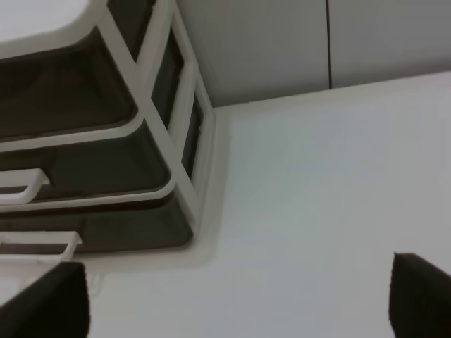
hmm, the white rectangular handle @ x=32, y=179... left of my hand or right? Left
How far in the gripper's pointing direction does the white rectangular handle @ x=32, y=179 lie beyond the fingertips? 11.0 in
